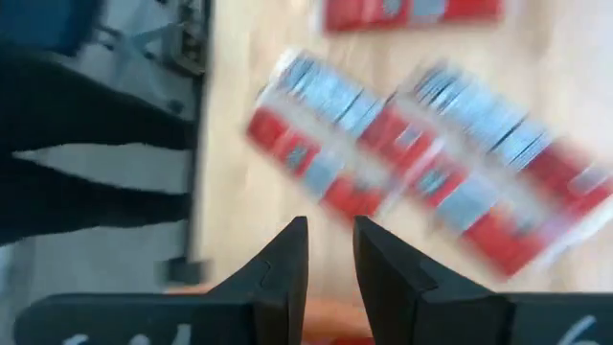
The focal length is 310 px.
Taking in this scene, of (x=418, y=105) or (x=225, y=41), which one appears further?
(x=225, y=41)

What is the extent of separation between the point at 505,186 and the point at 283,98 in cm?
21.0

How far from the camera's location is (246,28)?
35.8 cm

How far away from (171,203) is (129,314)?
0.35m

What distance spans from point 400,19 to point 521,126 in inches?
5.56

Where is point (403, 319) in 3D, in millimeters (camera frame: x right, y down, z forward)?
(21, 31, 66)

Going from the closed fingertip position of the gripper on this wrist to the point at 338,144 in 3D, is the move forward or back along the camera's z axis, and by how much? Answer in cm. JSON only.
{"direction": "forward", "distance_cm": 17.1}

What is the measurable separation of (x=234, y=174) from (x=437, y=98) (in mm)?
213

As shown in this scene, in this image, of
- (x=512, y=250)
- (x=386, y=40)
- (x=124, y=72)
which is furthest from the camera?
(x=124, y=72)

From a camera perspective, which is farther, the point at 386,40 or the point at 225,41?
the point at 225,41

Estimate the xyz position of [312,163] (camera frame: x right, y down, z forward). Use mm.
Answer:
(7, -11, 288)

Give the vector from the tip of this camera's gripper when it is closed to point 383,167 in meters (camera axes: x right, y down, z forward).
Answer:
(0.056, -0.025, 0.153)

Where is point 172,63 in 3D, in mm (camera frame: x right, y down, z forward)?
(-141, -118, 328)

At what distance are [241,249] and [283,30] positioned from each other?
24.1 centimetres

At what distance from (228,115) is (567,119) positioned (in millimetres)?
312

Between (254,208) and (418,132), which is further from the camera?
(254,208)

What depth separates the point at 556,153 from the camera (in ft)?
0.76

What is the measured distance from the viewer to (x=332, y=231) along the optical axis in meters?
0.29

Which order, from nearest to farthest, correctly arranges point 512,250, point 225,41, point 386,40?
point 512,250, point 386,40, point 225,41

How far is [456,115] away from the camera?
255mm

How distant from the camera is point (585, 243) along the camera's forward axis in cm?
22.4

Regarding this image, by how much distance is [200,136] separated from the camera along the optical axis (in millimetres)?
359

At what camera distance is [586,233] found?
22.4cm

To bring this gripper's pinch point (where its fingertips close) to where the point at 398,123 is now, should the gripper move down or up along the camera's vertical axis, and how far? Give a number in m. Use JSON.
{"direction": "up", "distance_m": 0.062}

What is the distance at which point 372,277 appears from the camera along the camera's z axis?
3.32 inches

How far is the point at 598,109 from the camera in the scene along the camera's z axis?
0.757ft

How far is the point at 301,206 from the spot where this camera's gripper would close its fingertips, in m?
0.20
